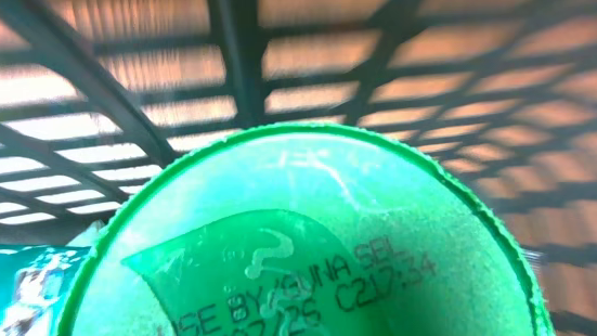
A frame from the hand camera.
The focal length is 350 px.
The spot at x=474, y=288 appears at a camera distance of 6.6 centimeters.
From the viewpoint of this photo, the spot at x=1, y=285 is 16.3 centimeters away.
Looking through the camera, the spot at x=141, y=324 is about 6.3 centimeters away.
The distance from the camera to the spot at x=465, y=287 is 6.6 centimeters.
